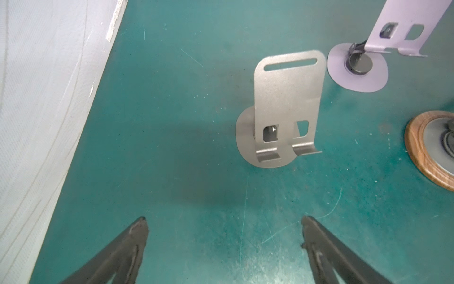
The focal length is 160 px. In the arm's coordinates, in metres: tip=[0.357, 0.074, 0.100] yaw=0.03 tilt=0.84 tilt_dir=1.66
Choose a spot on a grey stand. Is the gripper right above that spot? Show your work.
Grey stand: at (287, 89)
Going straight down, the gripper lands at: (227, 218)
Offset right in the image ≈ 0.053 m
Offset up in the image ≈ 0.095 m
Image right, in the arm's axes = (cos(yaw), sin(yaw)) = (cos(0.03), sin(0.03)) = (1.000, 0.030)
Image up, in the arm's axes = (-sin(yaw), cos(yaw)) = (-0.030, 1.000)
Move = offset right × image right + offset up × image up = 0.053 × (1.000, 0.030) + 0.095 × (-0.030, 1.000) = (0.050, 0.097) m
New position = tip + move = (0.357, 0.074) + (0.050, 0.097) = (0.407, 0.171) m
Distance to move = √(0.050² + 0.097²) = 0.109 m
Lined up (within 0.02 m)? 0.109 ≥ 0.02, so no
